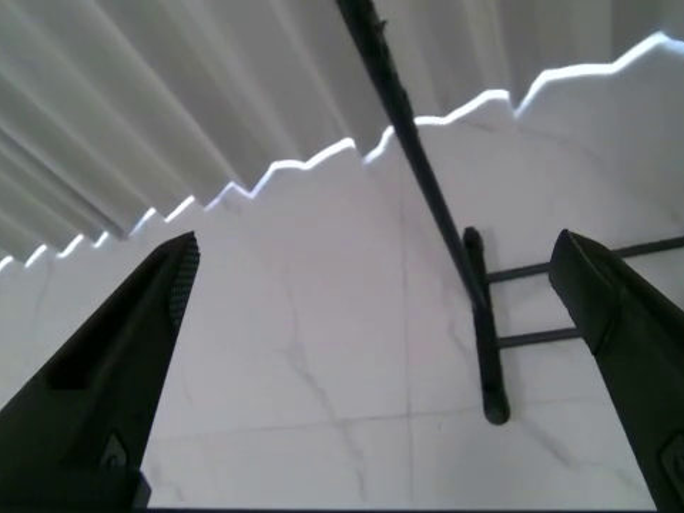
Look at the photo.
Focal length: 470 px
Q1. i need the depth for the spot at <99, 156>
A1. About 132.9 centimetres from the camera.

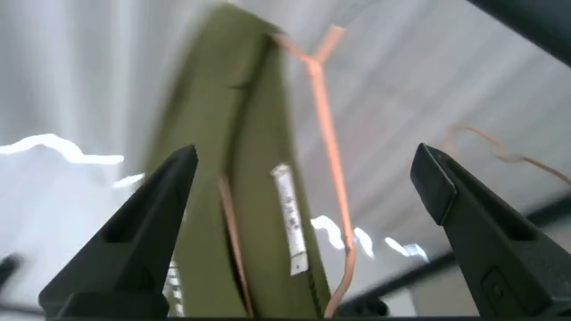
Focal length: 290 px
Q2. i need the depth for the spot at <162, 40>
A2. About 78.0 centimetres from the camera.

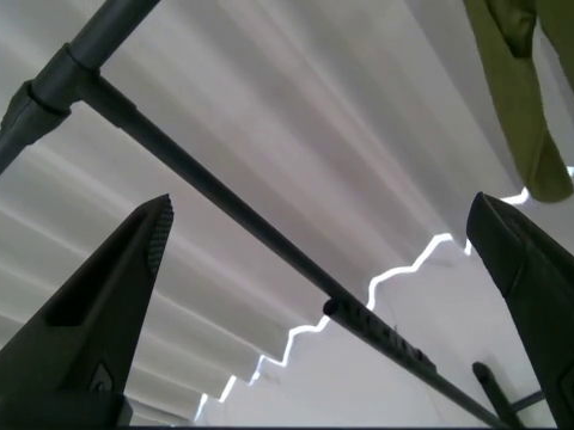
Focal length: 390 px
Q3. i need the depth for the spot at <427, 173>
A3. About 114.5 centimetres from the camera.

